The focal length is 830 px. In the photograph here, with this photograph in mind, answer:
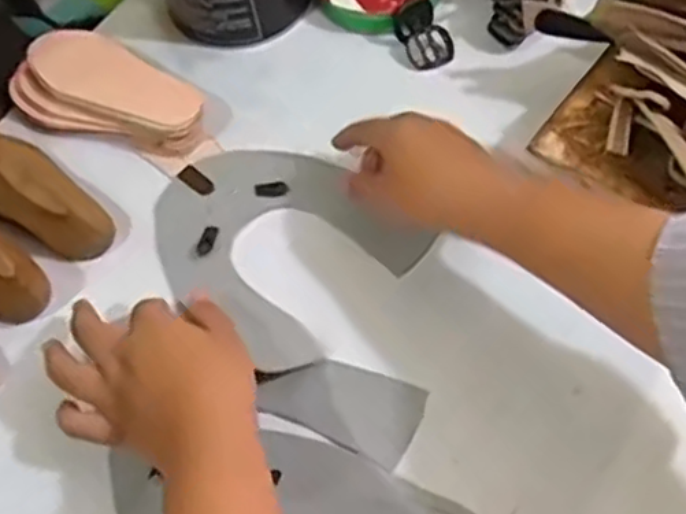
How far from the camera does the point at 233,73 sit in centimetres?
61.0

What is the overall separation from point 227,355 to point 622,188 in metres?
0.245

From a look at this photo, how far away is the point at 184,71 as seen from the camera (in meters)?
0.601

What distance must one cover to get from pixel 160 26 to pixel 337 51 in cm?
13.7

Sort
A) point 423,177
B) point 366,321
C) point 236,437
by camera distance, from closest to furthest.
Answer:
point 236,437
point 423,177
point 366,321

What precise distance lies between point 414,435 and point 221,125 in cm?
26.1

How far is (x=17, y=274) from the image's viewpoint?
0.491 m

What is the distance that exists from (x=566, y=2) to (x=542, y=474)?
363mm

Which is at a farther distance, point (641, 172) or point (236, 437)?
point (641, 172)

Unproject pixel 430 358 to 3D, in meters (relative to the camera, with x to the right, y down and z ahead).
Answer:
(0.052, 0.060, 0.486)

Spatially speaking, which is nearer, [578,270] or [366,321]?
[578,270]

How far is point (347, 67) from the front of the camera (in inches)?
24.04

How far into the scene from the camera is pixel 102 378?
439mm

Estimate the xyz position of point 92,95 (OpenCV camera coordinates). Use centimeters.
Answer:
(-16.9, -10.9, 57.4)

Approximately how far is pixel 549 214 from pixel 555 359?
10.2cm

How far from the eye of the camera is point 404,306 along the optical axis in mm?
503

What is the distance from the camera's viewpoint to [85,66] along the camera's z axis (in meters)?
0.585

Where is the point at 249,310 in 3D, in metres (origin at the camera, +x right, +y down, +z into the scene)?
(-0.056, 0.032, 0.506)

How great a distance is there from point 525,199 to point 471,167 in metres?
0.037

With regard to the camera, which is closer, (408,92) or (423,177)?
(423,177)

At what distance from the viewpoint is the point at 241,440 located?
39.1 cm

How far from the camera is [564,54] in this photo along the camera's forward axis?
23.07 inches

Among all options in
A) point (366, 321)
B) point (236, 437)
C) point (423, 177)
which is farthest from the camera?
point (366, 321)
